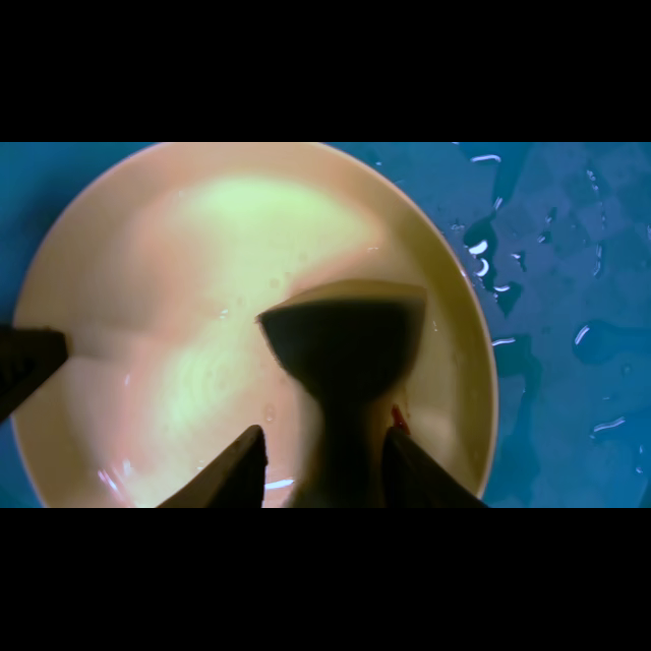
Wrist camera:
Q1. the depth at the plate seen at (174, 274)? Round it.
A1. 0.14 metres

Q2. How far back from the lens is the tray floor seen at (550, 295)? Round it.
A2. 0.12 metres

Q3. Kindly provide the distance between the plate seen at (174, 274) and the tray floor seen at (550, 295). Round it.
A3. 0.15 metres

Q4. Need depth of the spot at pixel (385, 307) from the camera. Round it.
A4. 0.12 metres

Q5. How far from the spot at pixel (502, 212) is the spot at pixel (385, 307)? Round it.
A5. 0.05 metres

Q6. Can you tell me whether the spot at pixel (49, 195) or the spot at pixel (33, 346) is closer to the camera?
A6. the spot at pixel (33, 346)

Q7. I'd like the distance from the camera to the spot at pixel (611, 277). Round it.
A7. 0.11 metres

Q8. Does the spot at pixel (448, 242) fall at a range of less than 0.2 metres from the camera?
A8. yep

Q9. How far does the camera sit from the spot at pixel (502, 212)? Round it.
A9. 0.12 metres

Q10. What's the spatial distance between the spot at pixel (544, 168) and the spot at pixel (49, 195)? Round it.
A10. 0.22 metres

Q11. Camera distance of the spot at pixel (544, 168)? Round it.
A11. 0.11 metres

